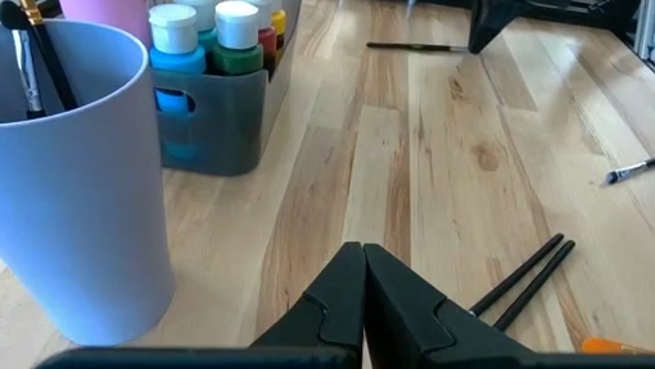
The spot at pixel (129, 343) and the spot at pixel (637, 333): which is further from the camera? Farther: the spot at pixel (637, 333)
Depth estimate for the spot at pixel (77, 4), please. I'd estimate 24.1 cm.
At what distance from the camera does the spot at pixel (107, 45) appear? The camera is 16.2 cm from the spot at pixel (107, 45).
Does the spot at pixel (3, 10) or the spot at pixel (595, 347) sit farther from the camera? Farther: the spot at pixel (595, 347)
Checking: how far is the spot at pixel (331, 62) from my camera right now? It's roughly 46.1 cm from the lens.
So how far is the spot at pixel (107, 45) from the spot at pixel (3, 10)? ~3.5 cm
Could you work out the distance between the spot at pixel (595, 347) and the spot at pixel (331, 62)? They're about 35.6 cm apart.
